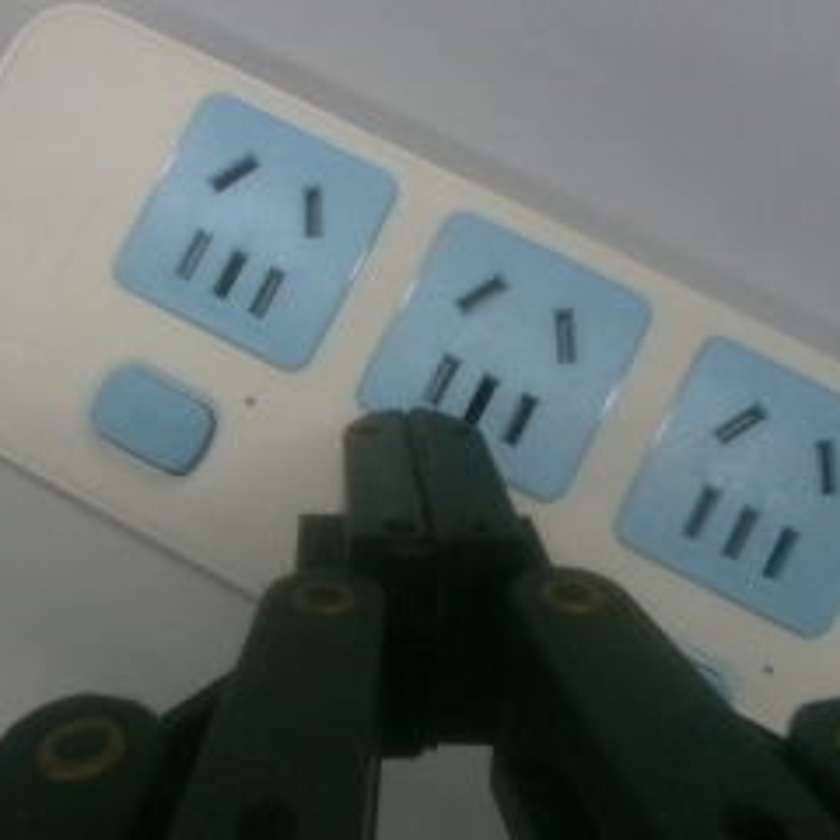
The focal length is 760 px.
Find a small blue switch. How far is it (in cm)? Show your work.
Position in the image: (145, 411)
Edges: (99, 388), (206, 449)
Span in the image = √((206 - 99)² + (449 - 388)²) = 123 px
Actual span ≈ 1.8 cm
Distance = focal length × actual span / span in the image = 760 × 1.8 / 123 = 11.1 cm
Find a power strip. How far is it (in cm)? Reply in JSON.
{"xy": [194, 278], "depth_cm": 11.5}
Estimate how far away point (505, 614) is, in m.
0.073
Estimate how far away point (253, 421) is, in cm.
11.3
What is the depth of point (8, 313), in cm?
11.6
